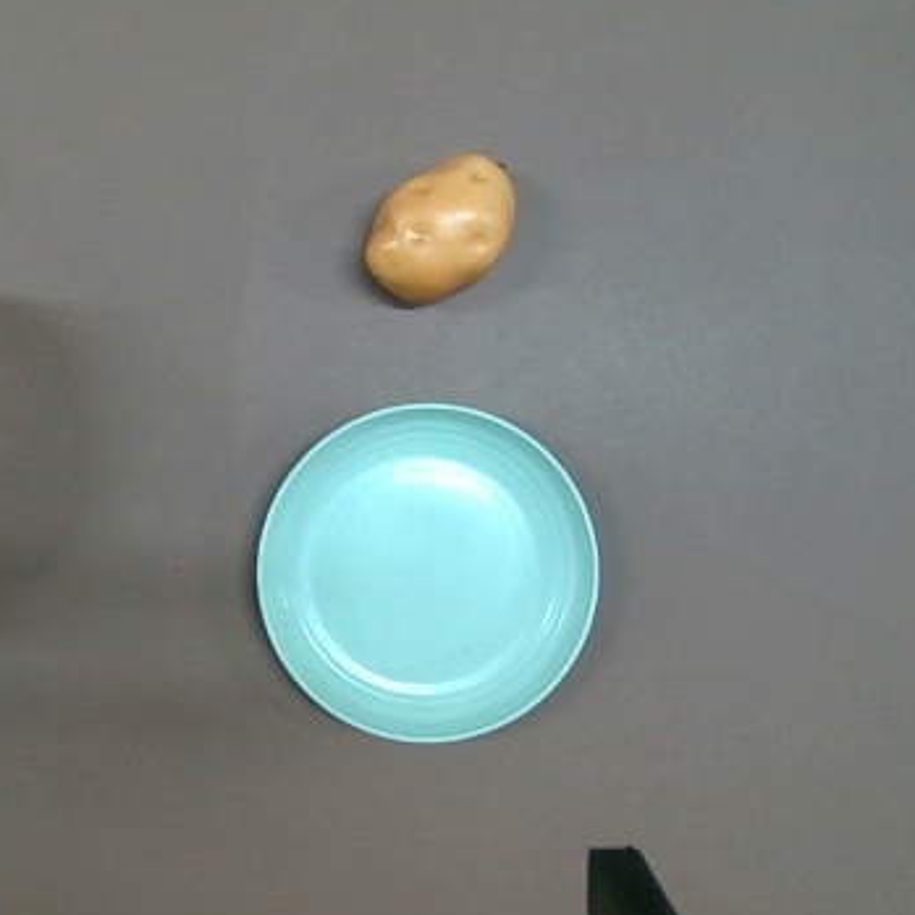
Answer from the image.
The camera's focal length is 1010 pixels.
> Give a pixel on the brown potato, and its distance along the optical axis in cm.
(441, 229), 54.7 cm
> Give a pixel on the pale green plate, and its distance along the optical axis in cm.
(431, 570), 60.4 cm
